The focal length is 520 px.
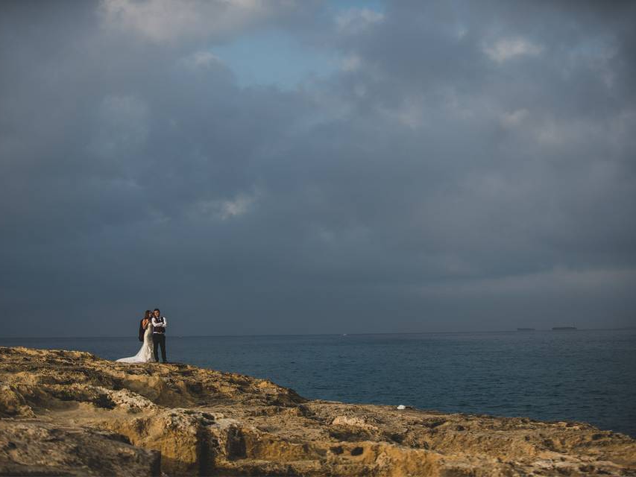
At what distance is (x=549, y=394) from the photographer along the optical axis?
3702cm

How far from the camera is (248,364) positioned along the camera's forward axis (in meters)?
76.9

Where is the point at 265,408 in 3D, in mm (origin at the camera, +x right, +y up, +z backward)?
(-1206, -3908, -12008)

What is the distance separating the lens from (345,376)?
2123 inches

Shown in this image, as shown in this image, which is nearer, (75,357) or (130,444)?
(130,444)

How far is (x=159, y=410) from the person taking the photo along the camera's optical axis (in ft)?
29.7

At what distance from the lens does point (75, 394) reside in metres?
10.4

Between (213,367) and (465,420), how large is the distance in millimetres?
56239

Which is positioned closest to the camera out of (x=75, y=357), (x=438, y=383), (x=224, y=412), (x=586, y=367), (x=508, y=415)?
(x=224, y=412)

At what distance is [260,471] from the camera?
745cm

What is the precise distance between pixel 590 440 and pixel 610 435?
644 mm

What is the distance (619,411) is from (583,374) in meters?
24.5

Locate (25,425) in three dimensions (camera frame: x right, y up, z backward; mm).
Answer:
(-3503, -2239, -6164)

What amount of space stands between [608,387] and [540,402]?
11086 millimetres

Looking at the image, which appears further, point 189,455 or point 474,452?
point 474,452

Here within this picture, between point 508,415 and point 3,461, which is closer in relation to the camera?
point 3,461

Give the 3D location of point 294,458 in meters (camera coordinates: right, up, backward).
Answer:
(-0.36, -3.37, -7.98)

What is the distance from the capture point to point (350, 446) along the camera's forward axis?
8307mm

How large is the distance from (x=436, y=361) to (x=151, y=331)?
65167 mm

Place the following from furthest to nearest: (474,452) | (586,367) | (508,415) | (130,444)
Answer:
(586,367) → (508,415) → (474,452) → (130,444)

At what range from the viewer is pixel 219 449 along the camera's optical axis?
25.4 ft

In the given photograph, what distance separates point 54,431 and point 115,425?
6.50 feet

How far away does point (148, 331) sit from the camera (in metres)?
21.1
